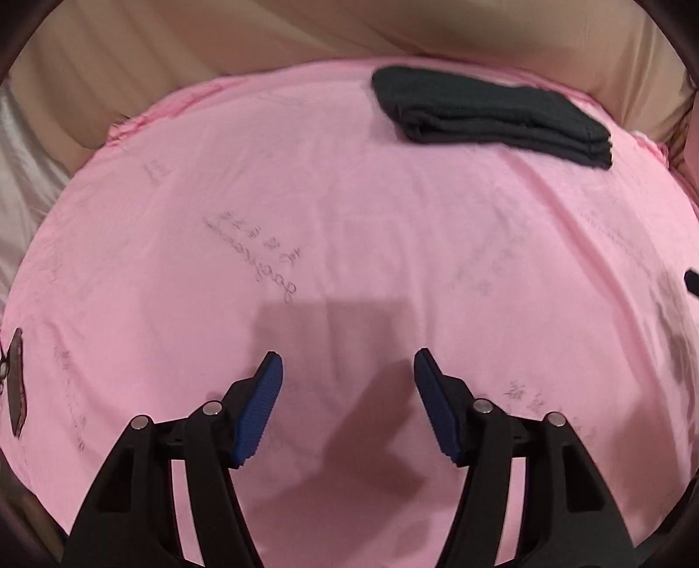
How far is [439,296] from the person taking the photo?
190 millimetres

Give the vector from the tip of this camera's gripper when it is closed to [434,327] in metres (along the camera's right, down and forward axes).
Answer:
(0.061, -0.006, 0.049)

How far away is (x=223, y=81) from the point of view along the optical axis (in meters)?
0.346

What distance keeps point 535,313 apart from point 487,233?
81 millimetres

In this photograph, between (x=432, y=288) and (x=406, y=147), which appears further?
(x=406, y=147)

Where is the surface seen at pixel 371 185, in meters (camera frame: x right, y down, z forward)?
(0.025, -0.100, 0.255)

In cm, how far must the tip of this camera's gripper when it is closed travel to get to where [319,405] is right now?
5.6

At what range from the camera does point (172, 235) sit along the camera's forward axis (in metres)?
0.259

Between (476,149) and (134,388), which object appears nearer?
(134,388)

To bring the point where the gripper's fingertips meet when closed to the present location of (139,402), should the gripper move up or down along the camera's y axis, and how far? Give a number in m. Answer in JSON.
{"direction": "down", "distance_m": 0.076}

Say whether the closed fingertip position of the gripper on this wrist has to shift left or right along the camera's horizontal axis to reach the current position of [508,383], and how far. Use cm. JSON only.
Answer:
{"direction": "right", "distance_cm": 11.1}

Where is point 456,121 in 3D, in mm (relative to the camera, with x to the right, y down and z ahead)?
(125, -188, 250)

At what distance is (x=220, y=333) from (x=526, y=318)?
9.69 inches

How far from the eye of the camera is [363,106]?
0.312 metres

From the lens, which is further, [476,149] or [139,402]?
[476,149]

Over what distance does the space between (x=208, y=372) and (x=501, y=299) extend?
9.41 inches

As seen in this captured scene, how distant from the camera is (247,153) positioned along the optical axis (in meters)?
0.296

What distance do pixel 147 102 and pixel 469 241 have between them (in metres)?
0.612

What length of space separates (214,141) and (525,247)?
408mm

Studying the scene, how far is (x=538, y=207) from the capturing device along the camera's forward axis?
225 millimetres

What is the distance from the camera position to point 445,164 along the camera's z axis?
0.849ft

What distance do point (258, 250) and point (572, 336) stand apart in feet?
0.929

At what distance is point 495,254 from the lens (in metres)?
0.201

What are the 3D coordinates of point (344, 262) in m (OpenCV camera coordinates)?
(-0.001, -0.018, 0.216)

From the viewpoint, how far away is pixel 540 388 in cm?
14.7
